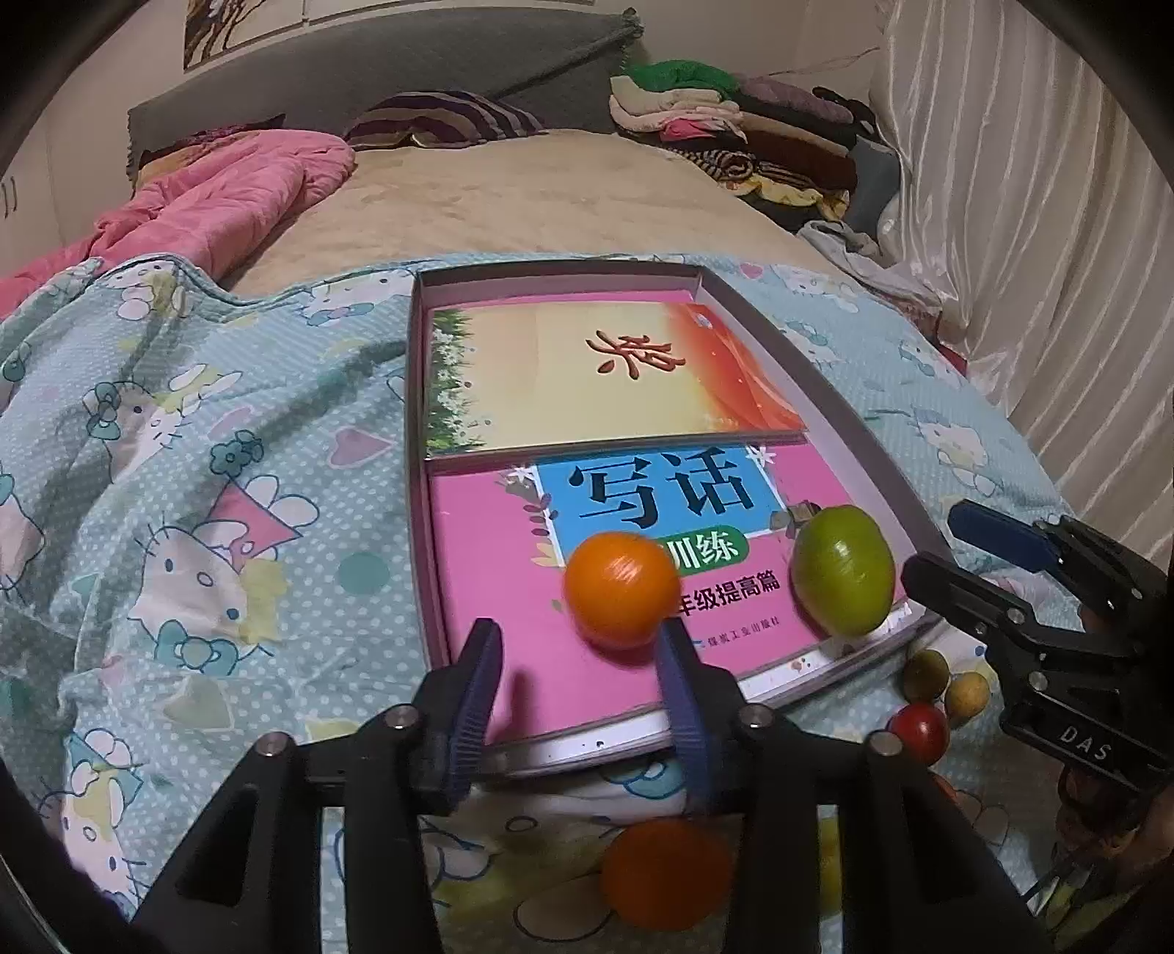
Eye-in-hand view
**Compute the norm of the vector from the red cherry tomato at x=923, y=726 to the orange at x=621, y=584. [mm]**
138 mm.

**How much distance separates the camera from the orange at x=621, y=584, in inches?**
5.1 in.

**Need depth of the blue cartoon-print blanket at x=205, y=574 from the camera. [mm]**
143 mm.

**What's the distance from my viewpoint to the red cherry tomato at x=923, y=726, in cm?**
12.5 cm.

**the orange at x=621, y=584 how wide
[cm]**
3.5 cm.

